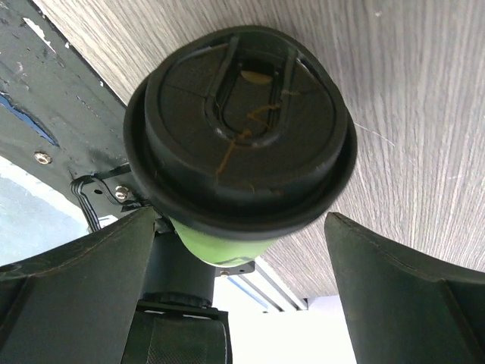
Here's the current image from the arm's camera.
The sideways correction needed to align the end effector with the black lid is 4 millimeters right.
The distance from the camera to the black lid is 106 millimeters.
